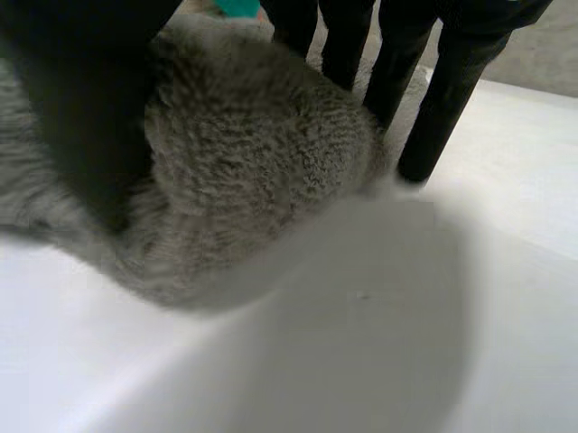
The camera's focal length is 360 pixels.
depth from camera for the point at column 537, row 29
I'd estimate 52.8 cm.
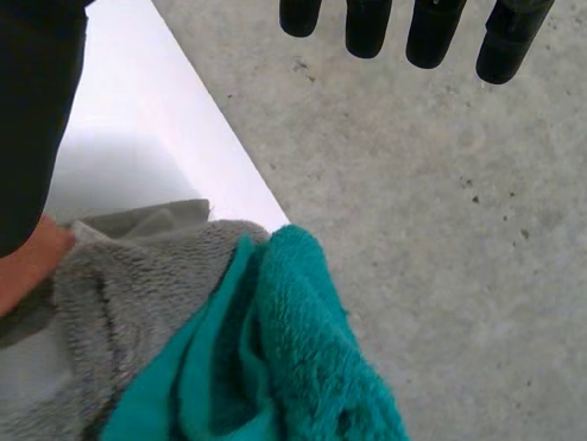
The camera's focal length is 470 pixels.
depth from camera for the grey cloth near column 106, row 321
I'd estimate 16.8 cm.
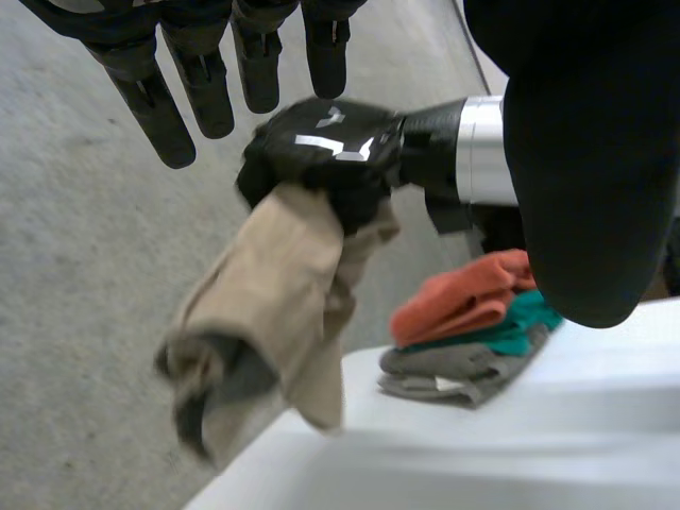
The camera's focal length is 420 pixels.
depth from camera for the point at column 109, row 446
I'd estimate 56.5 cm.
